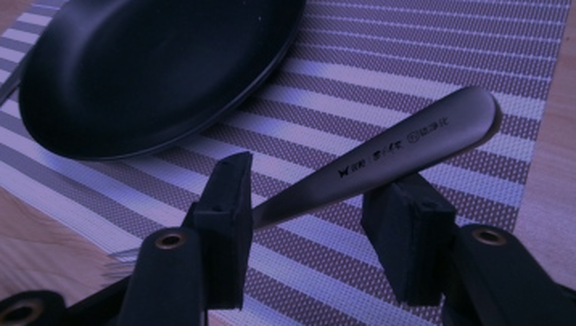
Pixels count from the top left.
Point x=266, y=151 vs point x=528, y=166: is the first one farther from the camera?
yep
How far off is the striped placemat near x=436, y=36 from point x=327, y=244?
5.2 inches
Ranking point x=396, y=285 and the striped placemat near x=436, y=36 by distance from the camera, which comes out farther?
the striped placemat near x=436, y=36
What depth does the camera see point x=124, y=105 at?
9.0 inches
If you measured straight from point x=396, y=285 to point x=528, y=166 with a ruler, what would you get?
4.4 inches
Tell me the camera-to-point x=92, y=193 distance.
8.3 inches
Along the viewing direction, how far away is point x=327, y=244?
6.3 inches
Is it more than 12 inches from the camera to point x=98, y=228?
nope
